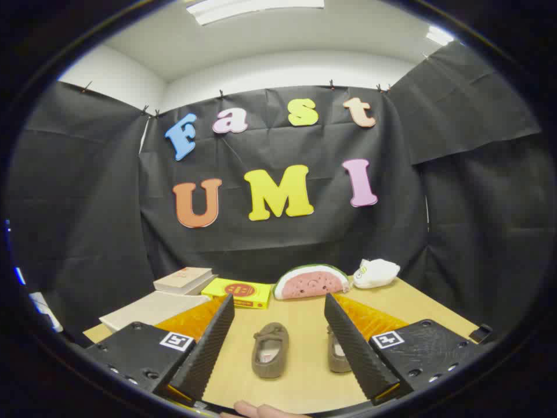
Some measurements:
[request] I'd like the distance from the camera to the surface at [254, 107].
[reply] 111.2 cm
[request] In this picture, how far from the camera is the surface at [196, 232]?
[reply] 106.2 cm
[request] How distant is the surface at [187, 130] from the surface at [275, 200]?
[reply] 91.8 cm
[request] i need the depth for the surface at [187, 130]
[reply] 116.3 cm
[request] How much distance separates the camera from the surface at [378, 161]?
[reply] 99.9 cm
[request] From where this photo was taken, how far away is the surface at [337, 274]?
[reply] 67.0 cm
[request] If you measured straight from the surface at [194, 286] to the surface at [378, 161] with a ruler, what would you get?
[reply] 124.4 cm
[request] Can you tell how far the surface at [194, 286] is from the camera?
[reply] 66.6 cm
